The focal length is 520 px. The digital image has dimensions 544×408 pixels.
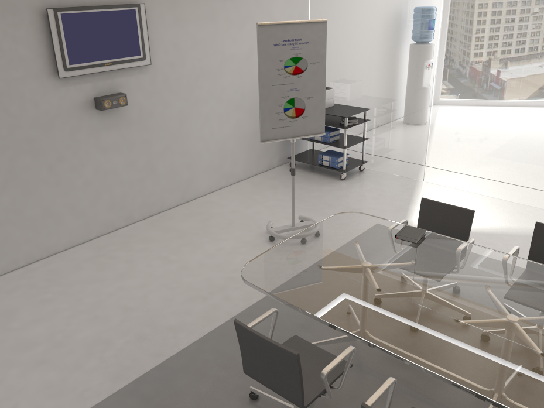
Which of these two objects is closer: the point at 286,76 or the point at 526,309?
the point at 526,309

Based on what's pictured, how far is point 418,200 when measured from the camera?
6136 millimetres

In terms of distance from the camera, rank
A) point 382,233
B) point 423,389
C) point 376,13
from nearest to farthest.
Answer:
point 423,389, point 382,233, point 376,13

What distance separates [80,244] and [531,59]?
5033mm

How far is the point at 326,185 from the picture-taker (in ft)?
21.9

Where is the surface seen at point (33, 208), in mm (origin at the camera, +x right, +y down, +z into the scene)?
(-2216, 38, 4802)

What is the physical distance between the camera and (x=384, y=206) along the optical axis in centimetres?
598

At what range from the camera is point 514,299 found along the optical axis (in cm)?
294

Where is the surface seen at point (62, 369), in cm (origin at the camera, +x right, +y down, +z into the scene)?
(-144, 113, 354)

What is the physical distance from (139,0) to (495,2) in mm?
3678

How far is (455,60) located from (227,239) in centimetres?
331

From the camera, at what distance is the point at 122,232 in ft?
18.0

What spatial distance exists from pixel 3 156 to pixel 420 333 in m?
3.74

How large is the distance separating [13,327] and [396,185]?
4590mm

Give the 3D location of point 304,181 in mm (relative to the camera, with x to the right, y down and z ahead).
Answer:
(430, -299, 6816)

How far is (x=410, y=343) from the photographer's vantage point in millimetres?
2598

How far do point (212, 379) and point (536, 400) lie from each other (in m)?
1.95

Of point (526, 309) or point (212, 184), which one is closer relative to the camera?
point (526, 309)

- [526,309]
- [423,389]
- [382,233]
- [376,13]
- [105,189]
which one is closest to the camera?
[526,309]

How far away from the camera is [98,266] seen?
484cm

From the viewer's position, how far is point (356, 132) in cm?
716

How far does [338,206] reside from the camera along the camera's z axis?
6.01 m

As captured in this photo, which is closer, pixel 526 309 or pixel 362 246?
pixel 526 309
